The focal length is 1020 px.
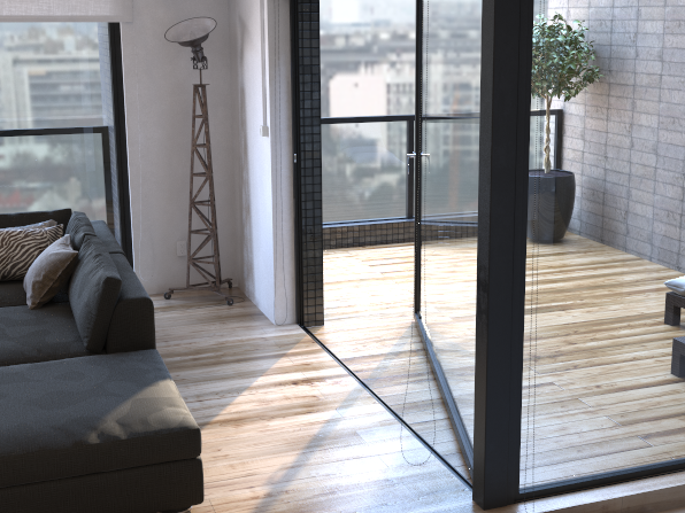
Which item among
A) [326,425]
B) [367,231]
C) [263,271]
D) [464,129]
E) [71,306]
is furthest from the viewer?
[367,231]

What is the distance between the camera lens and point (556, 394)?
3.88 m

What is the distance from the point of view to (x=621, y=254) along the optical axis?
3.84 meters

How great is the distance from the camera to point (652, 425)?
407cm

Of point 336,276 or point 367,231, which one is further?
point 367,231

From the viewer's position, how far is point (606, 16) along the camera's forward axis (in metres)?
3.61

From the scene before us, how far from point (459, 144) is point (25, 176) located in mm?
3310

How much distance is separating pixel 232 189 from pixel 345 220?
1701 millimetres

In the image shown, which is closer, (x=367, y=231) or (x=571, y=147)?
(x=571, y=147)

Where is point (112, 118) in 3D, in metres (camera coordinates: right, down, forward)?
(-1.49, -0.90, 6.67)

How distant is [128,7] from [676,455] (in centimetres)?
430

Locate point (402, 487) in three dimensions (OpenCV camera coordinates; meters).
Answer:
(0.24, 0.91, 4.04)

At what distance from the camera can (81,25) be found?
649 centimetres

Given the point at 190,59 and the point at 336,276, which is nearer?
the point at 190,59

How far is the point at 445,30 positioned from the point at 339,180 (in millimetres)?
3626

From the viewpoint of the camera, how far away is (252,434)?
458 centimetres

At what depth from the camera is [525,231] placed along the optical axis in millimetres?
3664

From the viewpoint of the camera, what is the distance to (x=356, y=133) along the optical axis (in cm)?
833

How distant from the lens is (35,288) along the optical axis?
17.4ft

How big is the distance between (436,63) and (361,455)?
205 centimetres

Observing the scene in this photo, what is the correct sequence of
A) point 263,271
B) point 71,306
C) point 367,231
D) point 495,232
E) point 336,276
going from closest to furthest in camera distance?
point 495,232 < point 71,306 < point 263,271 < point 336,276 < point 367,231

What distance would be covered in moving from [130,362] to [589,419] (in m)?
1.95

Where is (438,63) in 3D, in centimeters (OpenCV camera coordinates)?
(48, -97, 508)
